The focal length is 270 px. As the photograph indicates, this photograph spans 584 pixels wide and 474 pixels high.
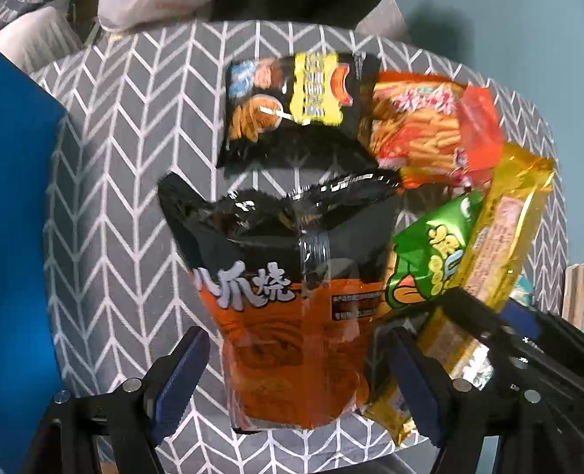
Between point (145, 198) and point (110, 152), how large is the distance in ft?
0.16

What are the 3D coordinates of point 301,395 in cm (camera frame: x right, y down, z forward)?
(0.4, 6.5, 9.8)

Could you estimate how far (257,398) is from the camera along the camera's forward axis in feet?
0.34

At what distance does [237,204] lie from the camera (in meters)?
0.10

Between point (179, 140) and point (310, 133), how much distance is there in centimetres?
8.6

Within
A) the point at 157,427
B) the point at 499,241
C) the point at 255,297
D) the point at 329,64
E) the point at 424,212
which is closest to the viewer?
the point at 157,427

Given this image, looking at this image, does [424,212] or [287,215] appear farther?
[424,212]

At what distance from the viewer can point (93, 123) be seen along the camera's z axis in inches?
5.92

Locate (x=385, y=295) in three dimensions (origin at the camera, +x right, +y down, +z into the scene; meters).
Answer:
(0.051, 0.031, 0.139)

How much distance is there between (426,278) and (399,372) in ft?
0.22

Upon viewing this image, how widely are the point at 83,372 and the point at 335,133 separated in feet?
0.79

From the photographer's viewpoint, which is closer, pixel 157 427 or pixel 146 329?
pixel 157 427

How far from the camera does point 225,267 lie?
0.09 m

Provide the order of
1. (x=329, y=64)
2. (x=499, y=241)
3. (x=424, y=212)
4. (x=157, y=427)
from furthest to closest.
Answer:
(x=424, y=212) > (x=329, y=64) > (x=499, y=241) > (x=157, y=427)

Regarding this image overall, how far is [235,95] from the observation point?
0.15m

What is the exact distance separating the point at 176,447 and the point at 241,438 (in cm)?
5.5

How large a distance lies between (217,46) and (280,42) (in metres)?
0.05

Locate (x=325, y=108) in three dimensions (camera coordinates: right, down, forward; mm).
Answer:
(18, -73, 140)

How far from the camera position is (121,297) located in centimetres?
15.1

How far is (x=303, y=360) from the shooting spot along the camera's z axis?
0.300 feet

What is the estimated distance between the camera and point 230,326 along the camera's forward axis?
0.300ft

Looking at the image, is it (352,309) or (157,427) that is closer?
(157,427)

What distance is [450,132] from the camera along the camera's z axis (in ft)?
0.44
